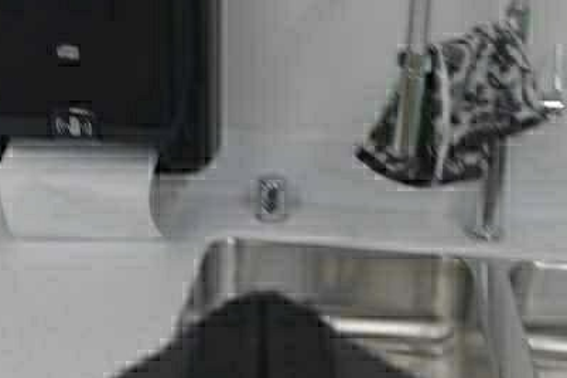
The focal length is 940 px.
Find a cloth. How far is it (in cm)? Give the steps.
Position in the image: (481, 96)
Edge pixels: (383, 175), (524, 51)
Span in pixels = sqrt((524 - 383)**2 + (175 - 51)**2) = 188 px
Real span ~ 21.3 cm
Depth = focal length * real span / span in pixels = 940 * 21.3 / 188 = 106.5 cm
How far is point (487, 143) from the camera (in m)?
1.082
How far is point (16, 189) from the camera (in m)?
1.103
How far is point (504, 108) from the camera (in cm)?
105.6
